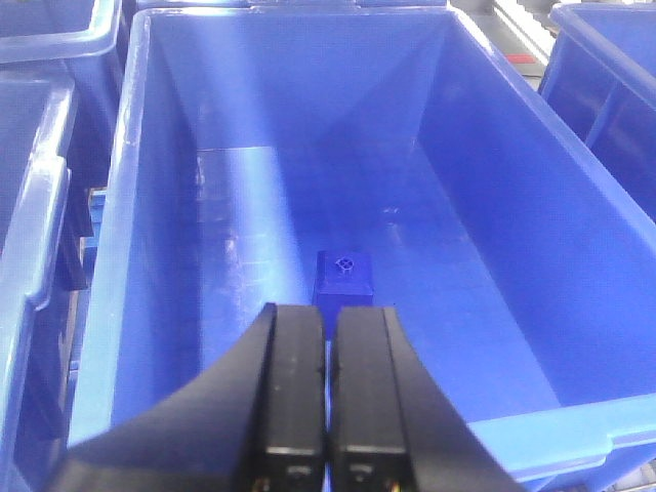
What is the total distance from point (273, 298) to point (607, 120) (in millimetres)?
384

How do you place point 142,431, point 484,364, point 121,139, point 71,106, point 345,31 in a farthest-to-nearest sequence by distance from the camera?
point 345,31 → point 484,364 → point 71,106 → point 121,139 → point 142,431

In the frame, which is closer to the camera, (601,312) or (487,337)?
(601,312)

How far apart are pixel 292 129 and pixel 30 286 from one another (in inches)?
15.90

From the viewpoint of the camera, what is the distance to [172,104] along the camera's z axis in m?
0.540

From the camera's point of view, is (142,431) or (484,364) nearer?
(142,431)

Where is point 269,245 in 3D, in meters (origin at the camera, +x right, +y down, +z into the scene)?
(-0.049, 0.024, 0.523)

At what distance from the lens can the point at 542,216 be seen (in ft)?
1.385

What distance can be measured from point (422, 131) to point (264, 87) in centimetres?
20.8

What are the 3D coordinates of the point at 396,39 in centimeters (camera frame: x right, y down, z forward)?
(9.0, -20.6, 57.1)

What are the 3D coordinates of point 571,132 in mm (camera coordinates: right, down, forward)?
(201, -71, 402)

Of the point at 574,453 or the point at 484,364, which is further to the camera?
the point at 484,364

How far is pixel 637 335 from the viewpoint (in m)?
0.336

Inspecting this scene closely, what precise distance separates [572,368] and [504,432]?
8.18 inches

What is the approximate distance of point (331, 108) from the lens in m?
0.615

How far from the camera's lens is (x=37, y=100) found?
421 mm

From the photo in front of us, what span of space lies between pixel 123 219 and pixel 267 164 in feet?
1.058

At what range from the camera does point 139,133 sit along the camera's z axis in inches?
14.46

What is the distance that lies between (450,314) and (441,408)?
0.412 m

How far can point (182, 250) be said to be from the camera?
1.635 ft

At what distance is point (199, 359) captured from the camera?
1.382 ft

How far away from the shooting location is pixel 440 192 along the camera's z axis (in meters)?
0.596

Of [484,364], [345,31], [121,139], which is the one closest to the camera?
[121,139]
